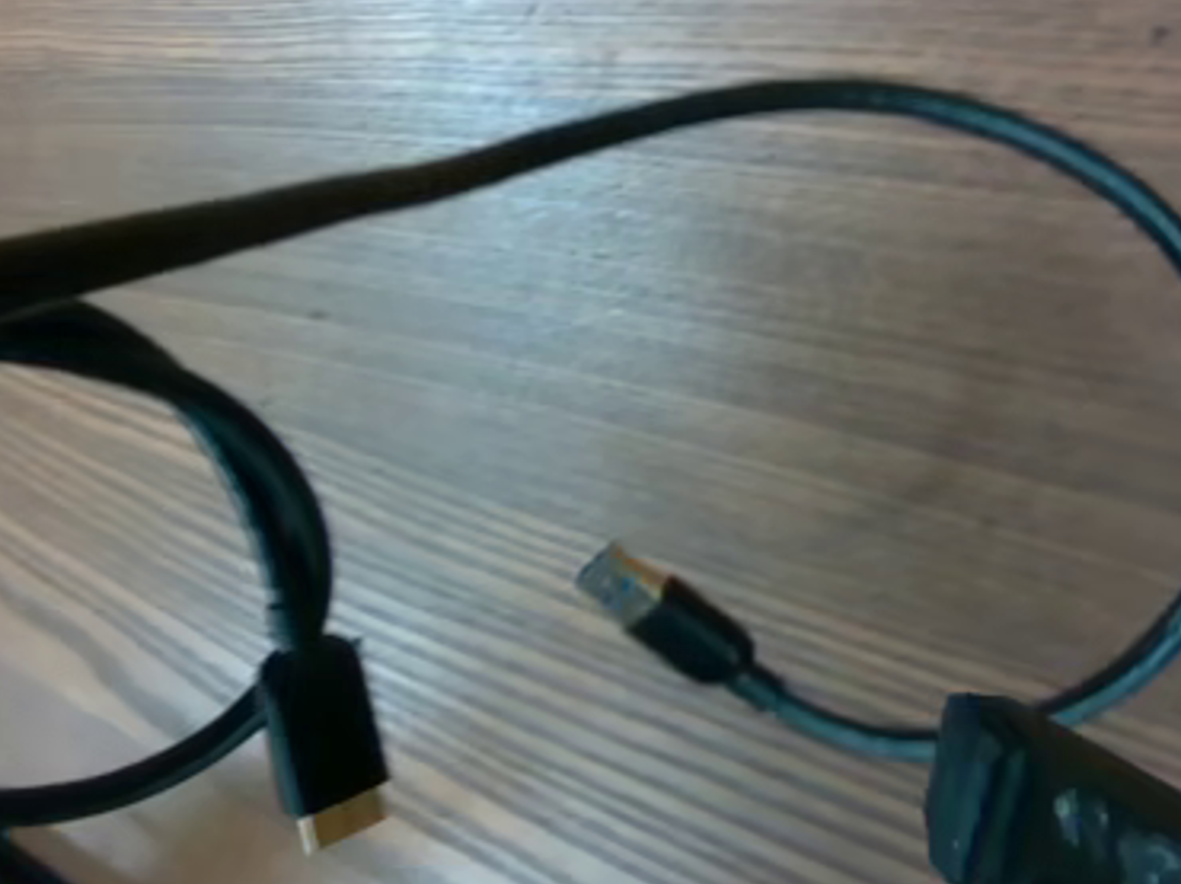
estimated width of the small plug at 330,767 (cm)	1.5
